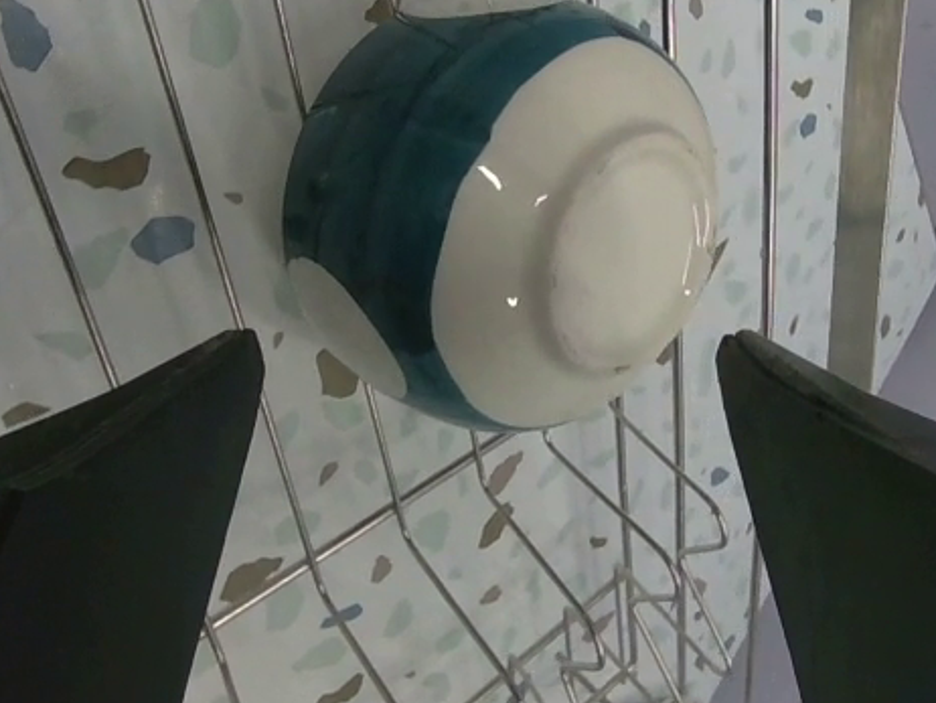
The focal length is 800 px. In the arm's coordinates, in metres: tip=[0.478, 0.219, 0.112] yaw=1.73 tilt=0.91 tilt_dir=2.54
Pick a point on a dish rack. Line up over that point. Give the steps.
Dish rack: at (618, 671)
Going straight down, the gripper lands at: (423, 312)
Gap right in the picture: about 0.182 m
Gap up in the picture: about -0.268 m
Picture right, in the arm's axes = (cos(yaw), sin(yaw)) = (cos(1.73), sin(1.73)) = (-0.159, 0.987)
Picture up, in the arm's axes = (-sin(yaw), cos(yaw)) = (-0.987, -0.159)
Move = gap right * picture right + gap up * picture up = 0.182 * (-0.159, 0.987) + (-0.268) * (-0.987, -0.159) = (0.236, 0.222) m
Goal = tip + move = (0.478, 0.219) + (0.236, 0.222) = (0.714, 0.441) m
Distance to move = sqrt(0.236^2 + 0.222^2) = 0.324 m
Lined up before the move (within 0.02 m)? 0.324 >= 0.02, so no
